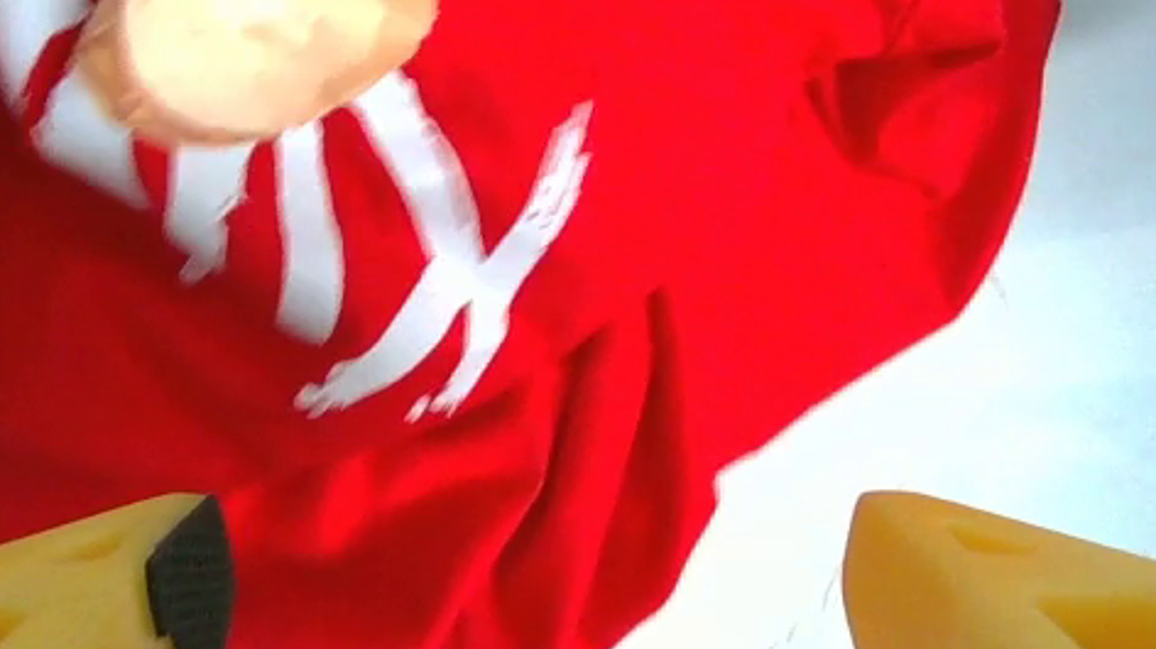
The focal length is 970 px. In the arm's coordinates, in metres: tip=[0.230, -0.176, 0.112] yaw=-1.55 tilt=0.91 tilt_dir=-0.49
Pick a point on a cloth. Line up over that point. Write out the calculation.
Cloth: at (461, 334)
Going straight down, the gripper lands at: (273, 527)
Error right in the image ≈ 0.023 m
Error up in the image ≈ 0.032 m
Image right, in the arm's axes = (cos(yaw), sin(yaw)) = (cos(-1.55), sin(-1.55)) = (0.021, -1.000)
Image up, in the arm's axes = (-sin(yaw), cos(yaw)) = (1.000, 0.021)
Move = error right × image right + error up × image up = 0.023 × (0.021, -1.000) + 0.032 × (1.000, 0.021) = (0.032, -0.022) m
Target = tip + move = (0.230, -0.176) + (0.032, -0.022) = (0.262, -0.198) m
Length of the move = √(0.032² + (-0.022)²) = 0.039 m
Lined up before moving (within 0.02 m)? 0.039 ≥ 0.02, so no
